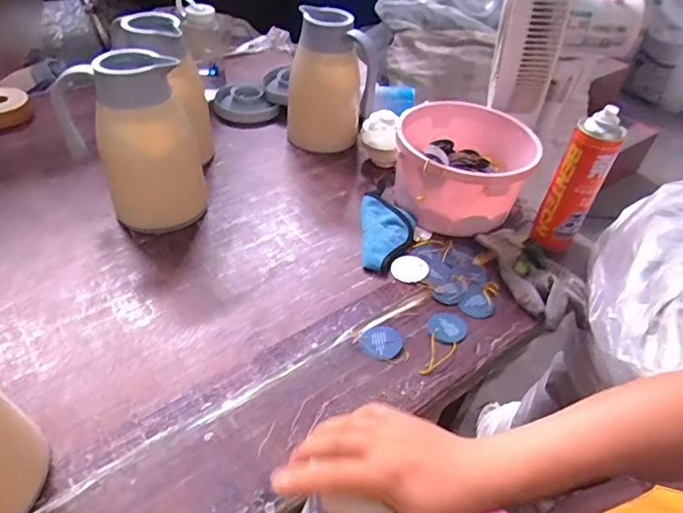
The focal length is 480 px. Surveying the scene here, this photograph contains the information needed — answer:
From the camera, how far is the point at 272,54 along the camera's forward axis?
4.049ft

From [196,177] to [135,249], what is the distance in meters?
0.144

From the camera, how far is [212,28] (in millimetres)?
980

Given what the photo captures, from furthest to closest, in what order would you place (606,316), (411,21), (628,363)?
(411,21) > (606,316) > (628,363)

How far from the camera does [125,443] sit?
499 millimetres

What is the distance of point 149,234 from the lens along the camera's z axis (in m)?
0.740

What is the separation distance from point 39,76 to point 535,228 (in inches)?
50.60

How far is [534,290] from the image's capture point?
2.190ft

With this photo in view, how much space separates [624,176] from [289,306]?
1.726 m

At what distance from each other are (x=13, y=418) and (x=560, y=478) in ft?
1.578

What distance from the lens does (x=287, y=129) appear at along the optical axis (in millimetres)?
934

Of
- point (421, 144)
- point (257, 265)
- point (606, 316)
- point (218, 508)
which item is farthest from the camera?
point (421, 144)

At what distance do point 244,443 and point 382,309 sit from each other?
0.251 meters

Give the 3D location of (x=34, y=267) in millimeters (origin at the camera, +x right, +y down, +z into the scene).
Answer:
(-430, 15, 675)

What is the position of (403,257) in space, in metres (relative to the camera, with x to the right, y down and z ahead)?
(0.092, 0.002, 0.715)

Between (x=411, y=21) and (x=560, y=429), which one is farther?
(x=411, y=21)

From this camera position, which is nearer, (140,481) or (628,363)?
(140,481)

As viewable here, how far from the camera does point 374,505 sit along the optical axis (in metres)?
0.339

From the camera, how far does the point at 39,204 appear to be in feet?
2.528

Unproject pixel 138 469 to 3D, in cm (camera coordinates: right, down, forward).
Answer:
(-20.3, 21.4, 48.2)

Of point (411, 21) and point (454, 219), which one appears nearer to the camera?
point (454, 219)

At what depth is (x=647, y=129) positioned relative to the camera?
1.683 meters

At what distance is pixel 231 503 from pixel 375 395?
0.196 m
